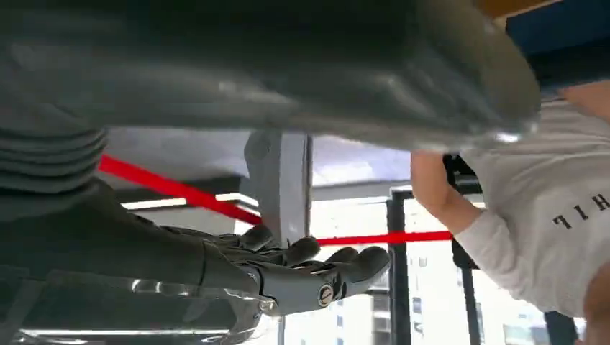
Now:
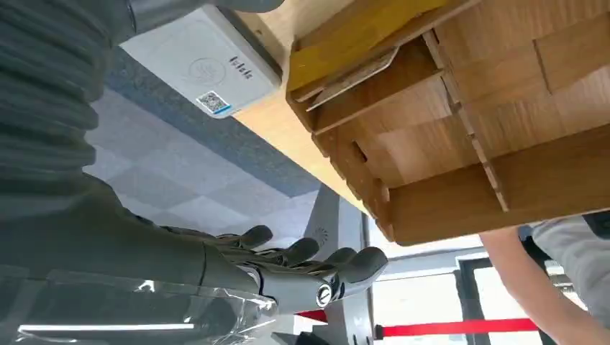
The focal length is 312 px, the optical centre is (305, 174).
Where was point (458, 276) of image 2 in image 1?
[389, 206]
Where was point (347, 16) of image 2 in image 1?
out of view
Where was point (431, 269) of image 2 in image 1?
[365, 198]
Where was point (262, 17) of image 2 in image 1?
out of view
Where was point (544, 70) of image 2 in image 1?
out of view
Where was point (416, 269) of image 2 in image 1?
[352, 198]
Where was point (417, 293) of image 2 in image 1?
[351, 219]
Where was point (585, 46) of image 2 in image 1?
out of view
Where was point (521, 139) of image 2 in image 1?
out of view
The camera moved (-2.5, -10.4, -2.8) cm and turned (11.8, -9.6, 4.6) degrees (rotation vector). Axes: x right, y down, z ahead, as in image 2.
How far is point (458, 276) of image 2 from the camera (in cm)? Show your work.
Same point in image 1: (389, 206)
Lens distortion: small
Without the rotation = (389, 206) rotated by (-11.8, 9.6, -4.6) degrees = (459, 268)
Disparity in y = 268 - 276 = -8 px, too small to triangulate
Estimated depth ≈ 287.8 cm
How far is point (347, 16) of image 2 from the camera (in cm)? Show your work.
Same point in image 1: out of view, so can't triangulate
Estimated depth ≈ 23.1 cm
